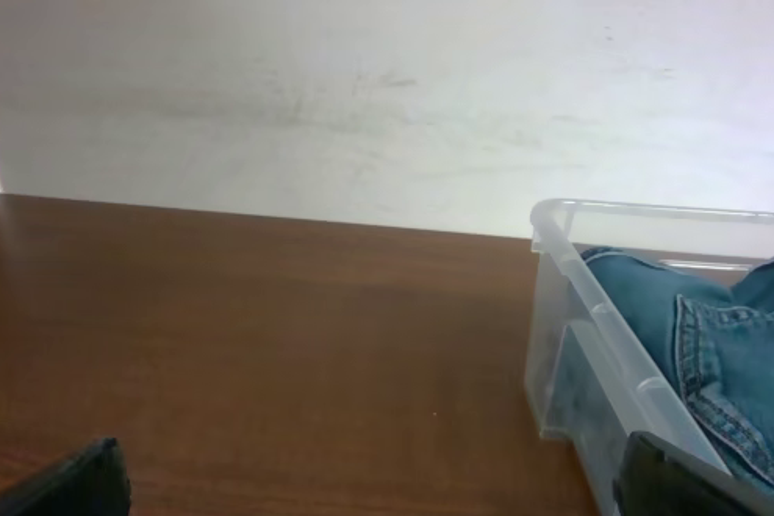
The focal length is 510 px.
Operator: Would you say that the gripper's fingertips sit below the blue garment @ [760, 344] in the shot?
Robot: Yes
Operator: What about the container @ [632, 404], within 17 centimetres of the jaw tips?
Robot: Yes
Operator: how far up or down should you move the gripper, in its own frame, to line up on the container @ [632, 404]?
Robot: 2.1 inches down
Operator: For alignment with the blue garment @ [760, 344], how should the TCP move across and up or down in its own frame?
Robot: 8.1 inches right, 3.0 inches down
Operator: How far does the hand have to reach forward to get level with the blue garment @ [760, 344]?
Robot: 6.2 inches
